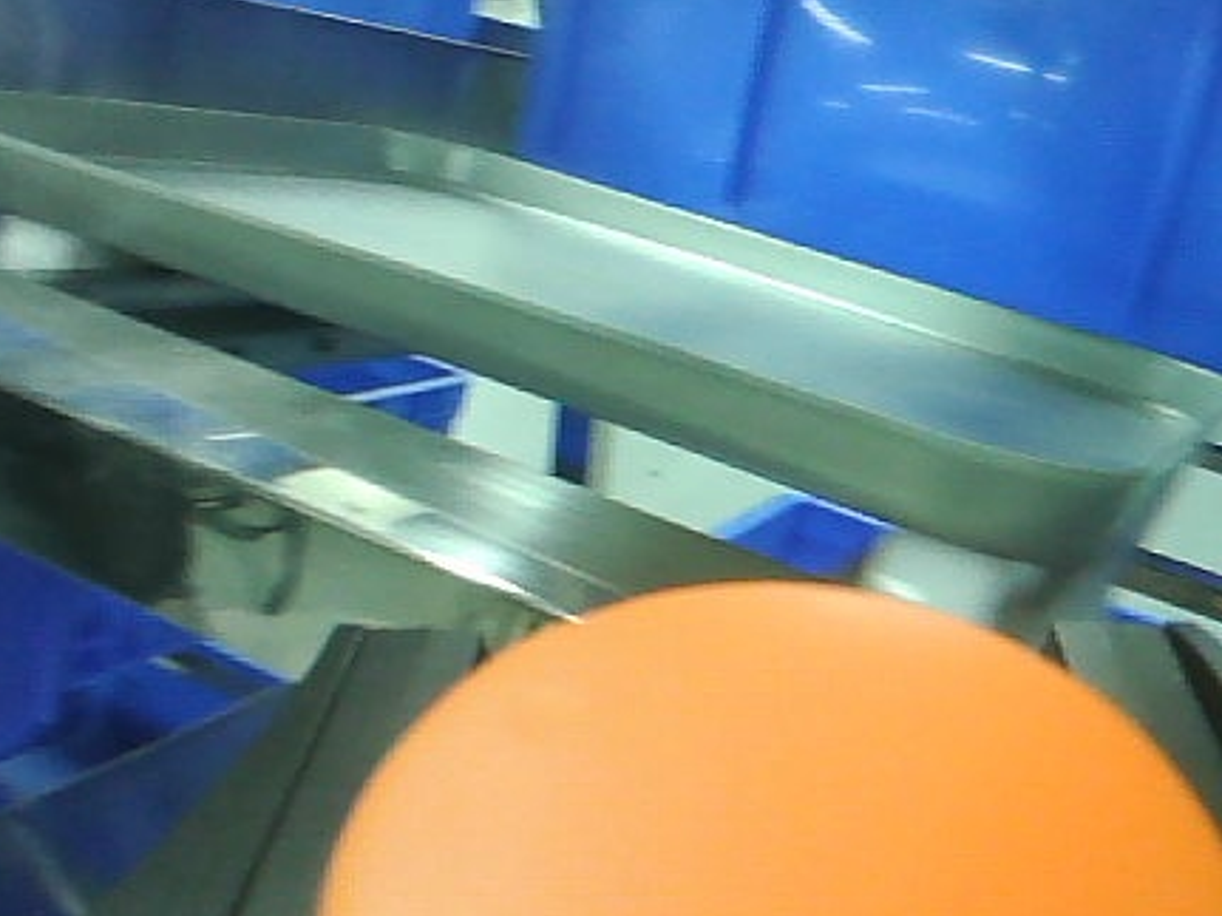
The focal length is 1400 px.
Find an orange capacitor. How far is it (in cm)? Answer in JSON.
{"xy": [786, 823], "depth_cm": 7.4}
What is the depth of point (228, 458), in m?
0.25
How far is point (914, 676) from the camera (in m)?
0.09
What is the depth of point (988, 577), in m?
0.26
